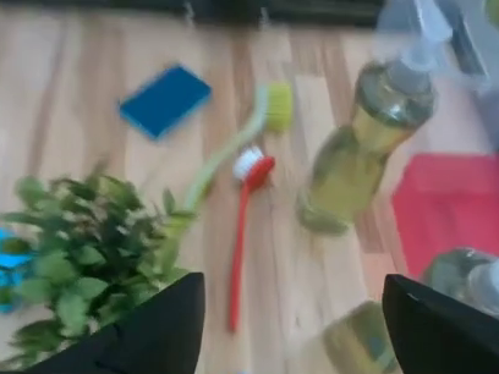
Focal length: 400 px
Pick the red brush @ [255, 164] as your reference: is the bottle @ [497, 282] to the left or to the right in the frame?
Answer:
right
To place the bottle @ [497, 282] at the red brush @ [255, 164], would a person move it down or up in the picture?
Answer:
up
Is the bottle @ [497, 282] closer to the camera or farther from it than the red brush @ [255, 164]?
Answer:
closer
